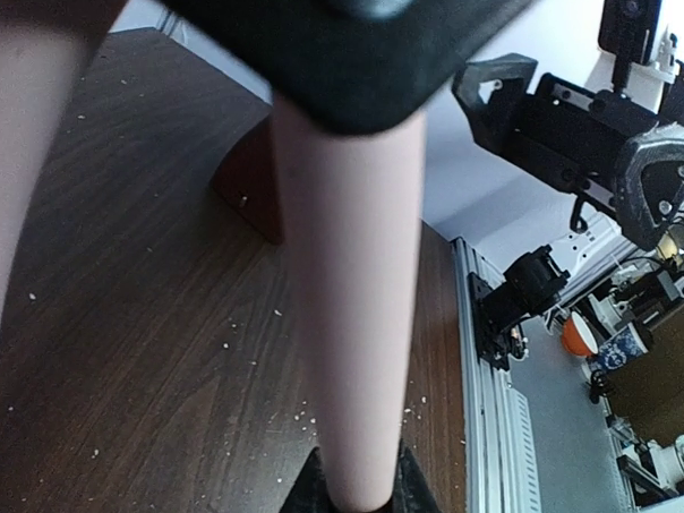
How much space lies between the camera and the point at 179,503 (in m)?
0.18

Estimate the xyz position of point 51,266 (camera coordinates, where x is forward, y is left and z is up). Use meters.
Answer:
(0.221, 0.210, -0.006)

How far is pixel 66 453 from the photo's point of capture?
6.24 inches

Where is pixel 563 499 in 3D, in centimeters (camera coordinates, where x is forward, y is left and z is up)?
(39.5, -30.8, -34.1)

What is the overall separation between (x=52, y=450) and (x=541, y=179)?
0.33m

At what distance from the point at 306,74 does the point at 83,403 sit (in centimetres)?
24.2

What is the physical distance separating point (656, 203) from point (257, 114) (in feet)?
1.79

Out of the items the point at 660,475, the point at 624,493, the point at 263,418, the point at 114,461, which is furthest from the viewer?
the point at 660,475

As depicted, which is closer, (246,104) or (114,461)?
(114,461)

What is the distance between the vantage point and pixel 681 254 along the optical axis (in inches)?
24.84

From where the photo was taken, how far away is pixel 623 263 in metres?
0.67

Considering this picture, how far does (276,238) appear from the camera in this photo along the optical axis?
1.281ft

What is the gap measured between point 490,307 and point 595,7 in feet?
1.84

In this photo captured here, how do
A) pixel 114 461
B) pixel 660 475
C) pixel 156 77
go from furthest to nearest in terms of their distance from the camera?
1. pixel 660 475
2. pixel 156 77
3. pixel 114 461

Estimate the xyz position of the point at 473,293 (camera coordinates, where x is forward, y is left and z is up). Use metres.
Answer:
(0.605, -0.219, -0.062)

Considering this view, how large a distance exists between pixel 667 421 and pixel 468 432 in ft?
2.95

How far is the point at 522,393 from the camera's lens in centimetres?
50.9

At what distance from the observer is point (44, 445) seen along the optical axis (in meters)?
0.15

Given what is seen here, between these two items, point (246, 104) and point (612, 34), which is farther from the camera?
point (246, 104)

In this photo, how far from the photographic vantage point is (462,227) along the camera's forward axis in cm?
74.4

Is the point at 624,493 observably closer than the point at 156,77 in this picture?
No

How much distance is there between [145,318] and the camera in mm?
251

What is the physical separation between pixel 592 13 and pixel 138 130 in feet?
2.36
